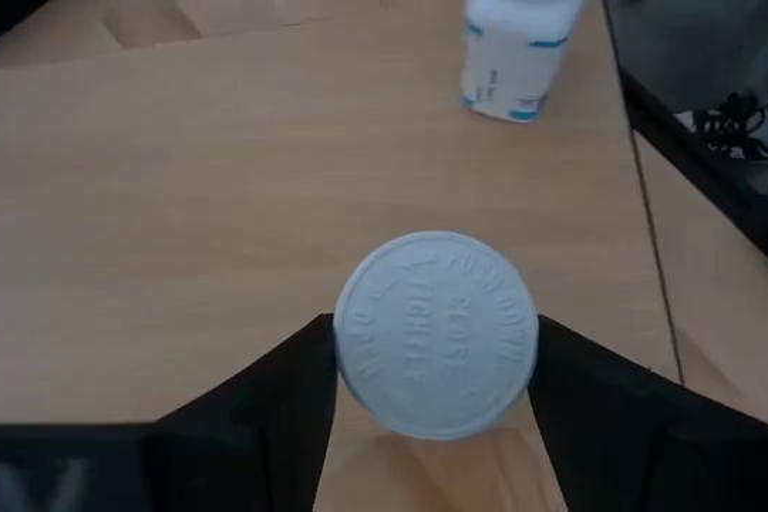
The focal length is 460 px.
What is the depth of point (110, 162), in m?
0.221
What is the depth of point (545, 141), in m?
0.200
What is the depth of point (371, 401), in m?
0.097
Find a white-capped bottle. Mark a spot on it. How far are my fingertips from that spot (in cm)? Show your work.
Where the fingertips would meet: pixel (436, 341), depth ≈ 11.0 cm
White-capped bottle: pixel (519, 29), depth ≈ 14.9 cm
Forward = object depth - fingertip depth = 14.9 - 11.0 = 3.9 cm
Right of the fingertips ≈ 3.1 cm
Down from the fingertips ≈ -9.4 cm
Total distance = √(forward² + right² + down²) = √(3.9² + 3.1² + (-9.4)²) = 10.6 cm
